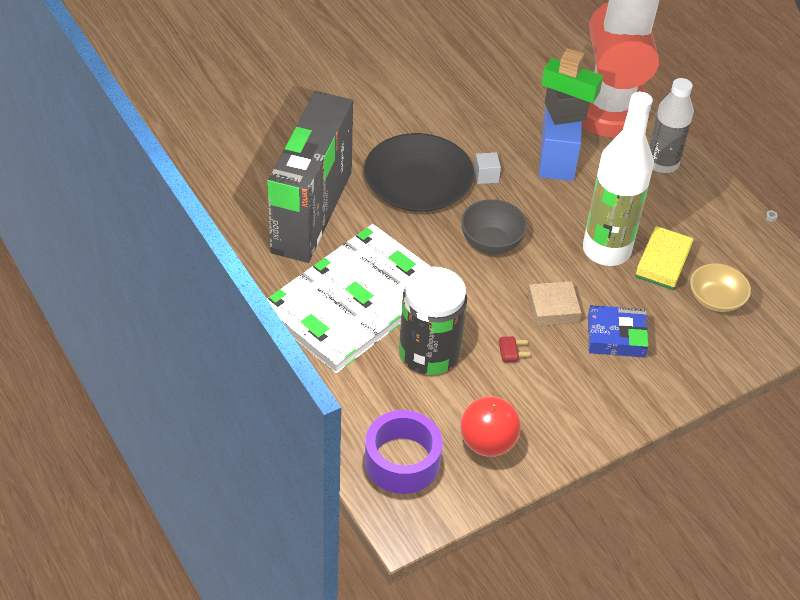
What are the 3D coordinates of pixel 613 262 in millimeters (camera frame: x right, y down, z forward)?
(324, -57, 2112)

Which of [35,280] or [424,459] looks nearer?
[424,459]

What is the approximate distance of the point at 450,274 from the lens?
1.90 metres

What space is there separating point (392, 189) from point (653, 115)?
48.2 cm

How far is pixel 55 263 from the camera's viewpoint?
8.203ft

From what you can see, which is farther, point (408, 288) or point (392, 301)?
point (392, 301)

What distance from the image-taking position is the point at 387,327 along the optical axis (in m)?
2.00

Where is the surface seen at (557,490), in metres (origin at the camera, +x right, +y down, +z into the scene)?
(0.210, 0.254, 1.854)

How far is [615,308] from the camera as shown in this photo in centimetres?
202.7

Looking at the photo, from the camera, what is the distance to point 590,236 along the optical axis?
2.10 metres

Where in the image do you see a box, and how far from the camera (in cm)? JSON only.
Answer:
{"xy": [310, 176], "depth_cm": 199.5}

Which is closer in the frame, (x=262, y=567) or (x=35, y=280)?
(x=262, y=567)

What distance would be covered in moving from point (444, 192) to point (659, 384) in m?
0.47

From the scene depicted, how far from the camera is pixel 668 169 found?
225.0 cm

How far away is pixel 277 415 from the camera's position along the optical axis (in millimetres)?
1552

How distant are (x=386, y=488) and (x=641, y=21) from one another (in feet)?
2.78

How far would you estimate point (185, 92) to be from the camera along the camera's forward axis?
2332 millimetres

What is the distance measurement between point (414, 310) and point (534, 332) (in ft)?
0.76
